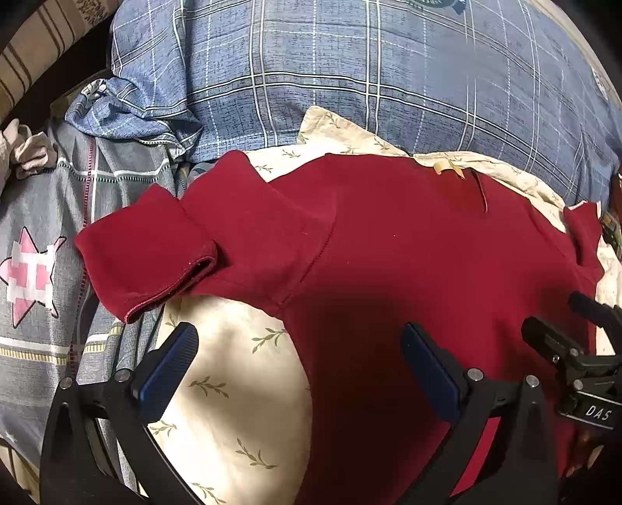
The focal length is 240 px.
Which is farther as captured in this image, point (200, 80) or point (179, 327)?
point (200, 80)

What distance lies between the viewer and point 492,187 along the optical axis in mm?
235

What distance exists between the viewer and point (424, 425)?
97mm

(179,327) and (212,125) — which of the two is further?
(212,125)

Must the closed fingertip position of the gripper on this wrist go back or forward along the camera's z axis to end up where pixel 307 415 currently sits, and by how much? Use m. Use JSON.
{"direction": "back", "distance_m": 0.022}

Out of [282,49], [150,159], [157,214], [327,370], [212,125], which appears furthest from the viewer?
[212,125]

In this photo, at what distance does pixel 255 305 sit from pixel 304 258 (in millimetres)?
41

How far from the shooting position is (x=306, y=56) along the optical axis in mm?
230

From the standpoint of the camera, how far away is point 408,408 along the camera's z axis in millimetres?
103

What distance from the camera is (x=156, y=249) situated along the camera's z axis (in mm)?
139

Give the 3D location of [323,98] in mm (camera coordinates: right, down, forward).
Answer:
(30, -198, 259)

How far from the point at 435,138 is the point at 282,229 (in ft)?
0.900

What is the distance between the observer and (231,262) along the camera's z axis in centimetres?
14.4

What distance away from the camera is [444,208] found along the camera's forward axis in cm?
19.7

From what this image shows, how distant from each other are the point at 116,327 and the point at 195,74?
13.04 inches

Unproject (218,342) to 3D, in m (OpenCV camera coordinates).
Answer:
(-0.051, 0.056, 0.138)

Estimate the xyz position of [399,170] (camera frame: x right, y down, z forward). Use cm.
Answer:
(10.6, -8.9, 22.9)

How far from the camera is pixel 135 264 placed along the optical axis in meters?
0.129

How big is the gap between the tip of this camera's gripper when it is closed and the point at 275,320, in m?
0.023

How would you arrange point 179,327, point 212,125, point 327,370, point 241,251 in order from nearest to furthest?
point 179,327 → point 327,370 → point 241,251 → point 212,125

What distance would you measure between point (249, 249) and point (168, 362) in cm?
8.9

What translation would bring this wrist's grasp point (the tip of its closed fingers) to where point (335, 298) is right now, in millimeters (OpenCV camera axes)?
(21, -9, 7)

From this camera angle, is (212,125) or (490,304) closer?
(490,304)

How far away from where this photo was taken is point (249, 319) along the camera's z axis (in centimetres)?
14.7

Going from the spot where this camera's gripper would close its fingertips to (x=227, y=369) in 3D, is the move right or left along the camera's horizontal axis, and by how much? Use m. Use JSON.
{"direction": "left", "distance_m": 0.043}

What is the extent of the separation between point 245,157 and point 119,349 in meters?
0.189

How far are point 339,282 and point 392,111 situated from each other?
252mm
